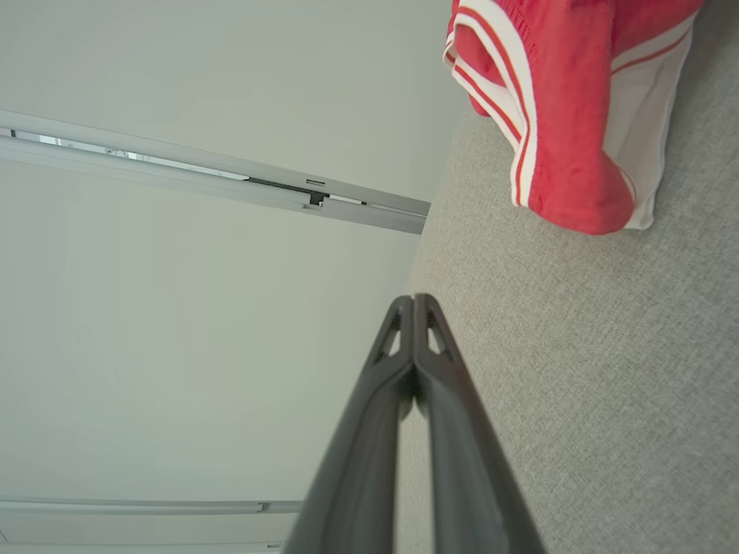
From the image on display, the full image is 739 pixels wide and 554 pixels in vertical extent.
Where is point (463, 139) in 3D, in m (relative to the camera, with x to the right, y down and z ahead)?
(0.086, -0.125, 0.338)

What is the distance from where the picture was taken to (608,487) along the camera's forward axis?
0.483 feet

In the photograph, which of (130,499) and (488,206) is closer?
(488,206)

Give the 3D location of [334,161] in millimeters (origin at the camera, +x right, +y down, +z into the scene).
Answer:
(-58, -192, 639)

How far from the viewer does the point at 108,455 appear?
960mm

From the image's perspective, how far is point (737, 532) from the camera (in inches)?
4.07

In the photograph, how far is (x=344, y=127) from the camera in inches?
24.08

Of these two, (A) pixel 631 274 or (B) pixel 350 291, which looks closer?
(A) pixel 631 274

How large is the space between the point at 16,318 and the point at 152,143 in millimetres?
468

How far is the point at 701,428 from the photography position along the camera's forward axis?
117 mm

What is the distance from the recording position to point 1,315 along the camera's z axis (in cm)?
74.3

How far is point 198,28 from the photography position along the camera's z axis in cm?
53.1

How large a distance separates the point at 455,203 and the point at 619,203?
0.20m

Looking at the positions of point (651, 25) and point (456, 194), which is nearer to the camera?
point (651, 25)

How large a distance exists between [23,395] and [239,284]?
571 millimetres

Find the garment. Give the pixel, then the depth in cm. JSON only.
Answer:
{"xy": [570, 116], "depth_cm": 13.1}

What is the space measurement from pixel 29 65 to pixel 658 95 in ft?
2.45

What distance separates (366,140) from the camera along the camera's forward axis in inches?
24.68
